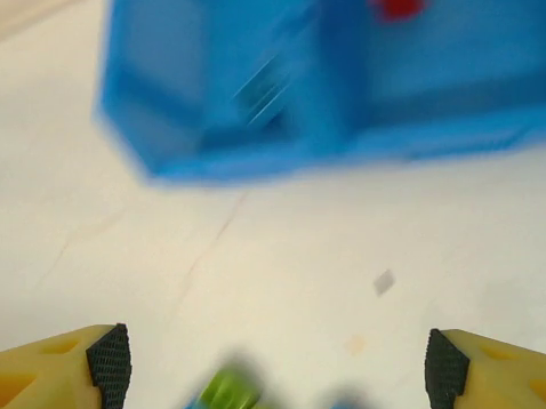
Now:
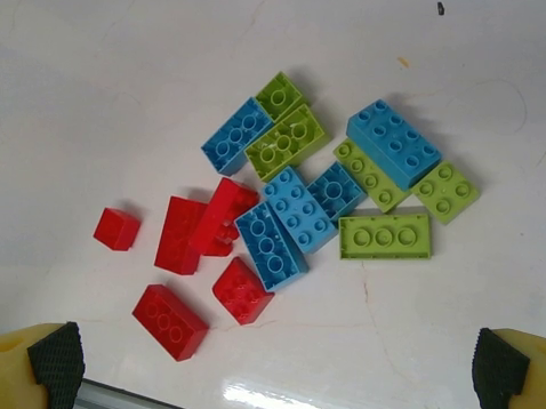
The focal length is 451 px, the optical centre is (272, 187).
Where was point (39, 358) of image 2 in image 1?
on the gripper
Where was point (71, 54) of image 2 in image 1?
[3, 317]
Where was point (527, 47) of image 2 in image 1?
[484, 329]
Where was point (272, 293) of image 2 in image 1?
out of view
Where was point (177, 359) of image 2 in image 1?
out of view
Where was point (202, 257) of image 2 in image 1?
out of view
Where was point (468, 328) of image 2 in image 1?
out of view
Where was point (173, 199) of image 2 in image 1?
out of view
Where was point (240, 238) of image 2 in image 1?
out of view
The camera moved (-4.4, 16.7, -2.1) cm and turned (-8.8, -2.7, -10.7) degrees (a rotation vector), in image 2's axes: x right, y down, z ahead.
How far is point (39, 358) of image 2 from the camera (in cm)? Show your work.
Match in image 1: it moves with the camera, so can't triangulate
Estimated depth ≈ 7.9 cm
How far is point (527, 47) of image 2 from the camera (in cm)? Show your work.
Match in image 1: (484, 329)
Lens distortion: small
Corrected for the turn = (484, 329) rotated by (8.8, 2.7, 10.7) degrees = (477, 296)
Disparity in y = 296 − 47 = 249 px
Pixels from centre = 296 − 187 = 109 px
Depth = (focal length × move down − pixels from centre × move ahead) ÷ disparity = (451 × 16.7 − 109 × (-2.1)) ÷ 249 = (7531.7 − (-228.9)) ÷ 249 = 7760.6 ÷ 249 = 31.2 cm
